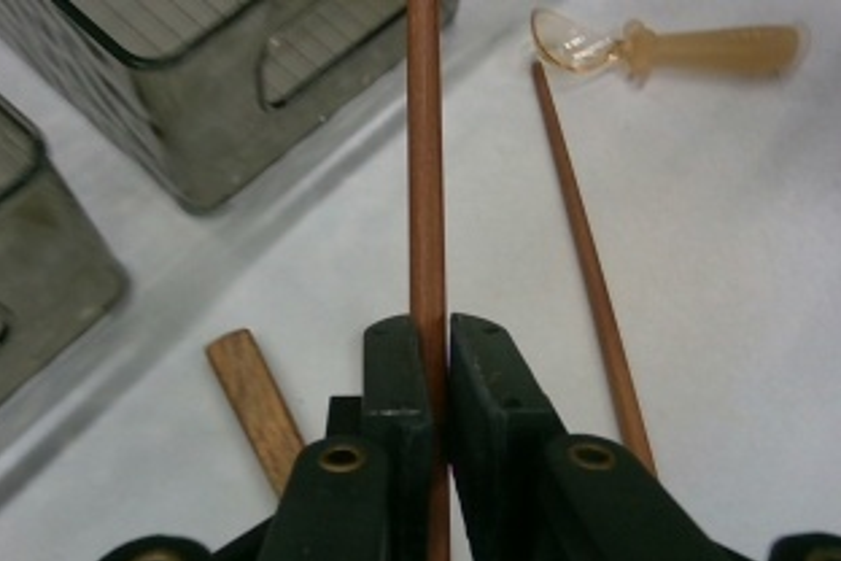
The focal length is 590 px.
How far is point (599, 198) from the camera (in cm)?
23.4
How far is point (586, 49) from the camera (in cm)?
25.9
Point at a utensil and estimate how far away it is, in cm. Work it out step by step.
Position in the image: (753, 49)
Endpoints: (536, 40), (796, 58)
Apparent size = √((796 - 536)² + (58 - 40)²) = 261 px
Real size ≈ 11.7 cm
Depth = focal length · real size / apparent size = 590 · 11.7 / 261 = 26.4 cm
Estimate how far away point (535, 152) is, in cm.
23.8
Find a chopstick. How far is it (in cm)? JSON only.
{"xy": [626, 405], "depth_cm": 20.4}
